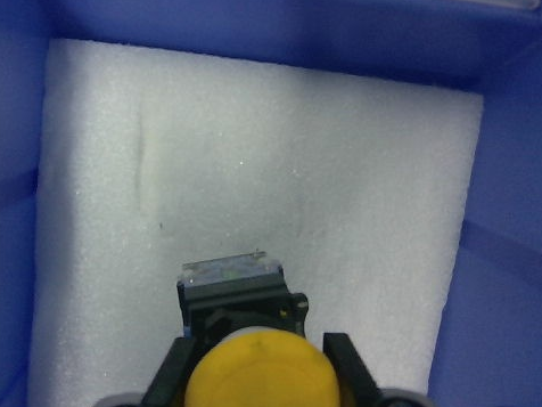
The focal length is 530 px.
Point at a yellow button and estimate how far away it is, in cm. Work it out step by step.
Location: (262, 391)
Endpoints: (187, 389), (337, 389)
Apparent span = 337 − 187 = 150 px
True span ≈ 3.7 cm
Depth = focal length × true span ÷ apparent span = 530 × 3.7 ÷ 150 = 13.1 cm
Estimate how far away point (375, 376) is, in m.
0.220
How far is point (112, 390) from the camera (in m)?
0.217
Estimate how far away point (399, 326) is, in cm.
21.7
